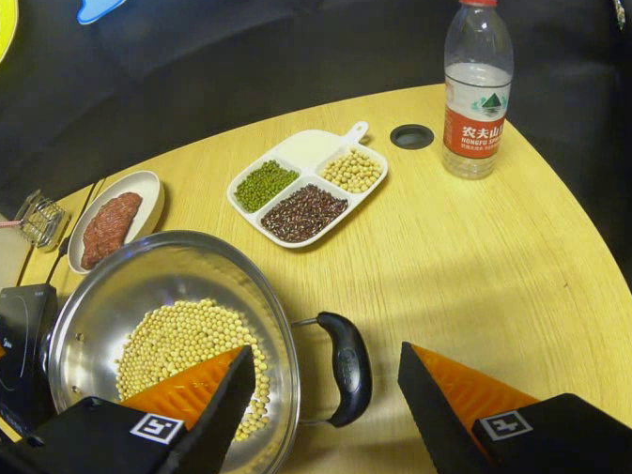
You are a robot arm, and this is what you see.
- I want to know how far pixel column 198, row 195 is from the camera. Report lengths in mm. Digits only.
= 388
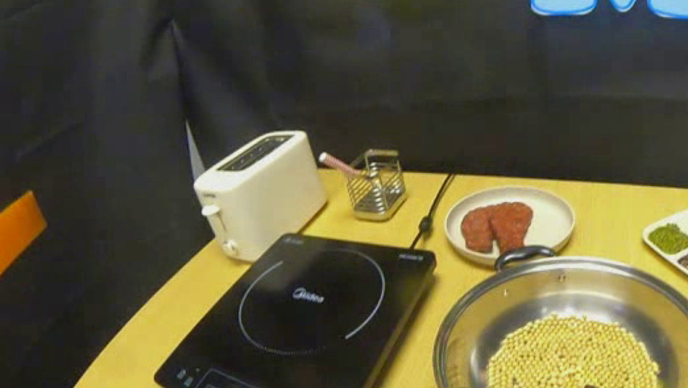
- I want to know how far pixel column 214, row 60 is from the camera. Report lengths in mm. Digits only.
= 1038
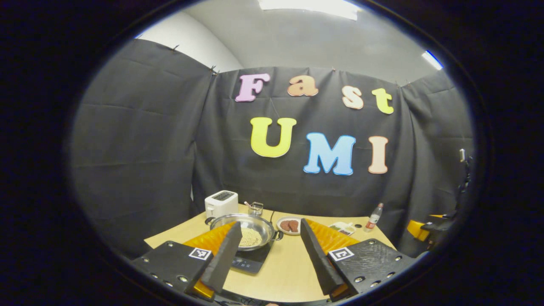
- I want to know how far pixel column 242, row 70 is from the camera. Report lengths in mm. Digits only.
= 1080
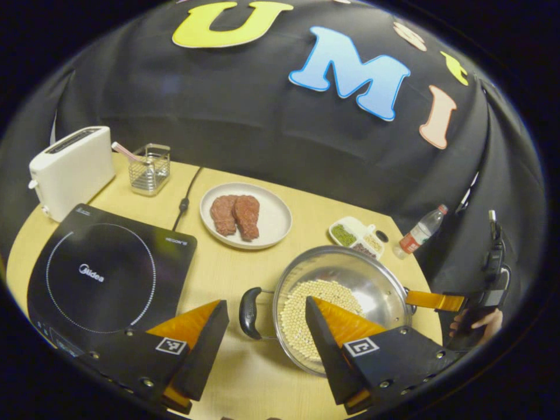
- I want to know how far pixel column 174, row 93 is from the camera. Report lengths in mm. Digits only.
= 395
